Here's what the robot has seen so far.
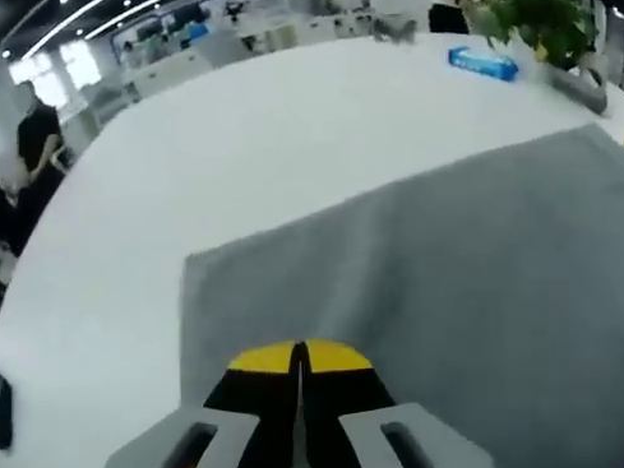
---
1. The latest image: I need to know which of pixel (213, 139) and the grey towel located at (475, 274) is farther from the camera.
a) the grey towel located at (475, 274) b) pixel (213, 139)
b)
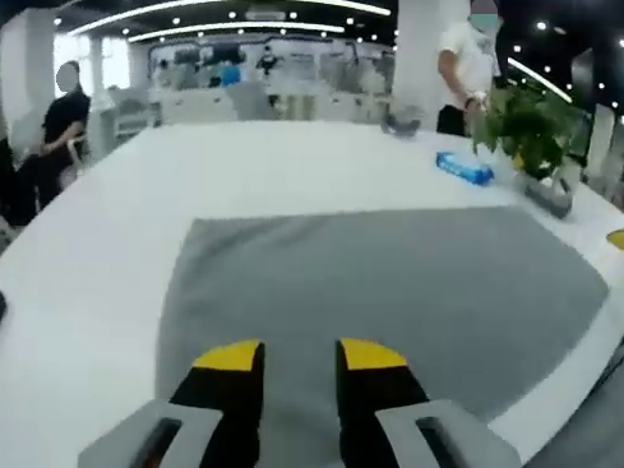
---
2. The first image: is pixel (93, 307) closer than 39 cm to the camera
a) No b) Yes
b)
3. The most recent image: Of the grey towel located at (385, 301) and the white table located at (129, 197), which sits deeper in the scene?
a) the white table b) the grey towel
a)
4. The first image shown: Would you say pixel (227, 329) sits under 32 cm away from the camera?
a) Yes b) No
a)
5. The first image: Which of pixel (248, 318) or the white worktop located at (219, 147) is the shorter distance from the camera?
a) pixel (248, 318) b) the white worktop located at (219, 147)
a)
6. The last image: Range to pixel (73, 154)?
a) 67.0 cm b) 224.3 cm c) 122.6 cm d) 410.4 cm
c)
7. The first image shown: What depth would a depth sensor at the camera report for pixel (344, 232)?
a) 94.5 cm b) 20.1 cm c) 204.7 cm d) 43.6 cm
b)
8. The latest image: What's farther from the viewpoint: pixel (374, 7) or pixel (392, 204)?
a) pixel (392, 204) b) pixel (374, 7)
b)
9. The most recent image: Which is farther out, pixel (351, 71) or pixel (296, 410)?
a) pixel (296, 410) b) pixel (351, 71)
b)
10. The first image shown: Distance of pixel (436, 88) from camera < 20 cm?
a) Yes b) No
b)
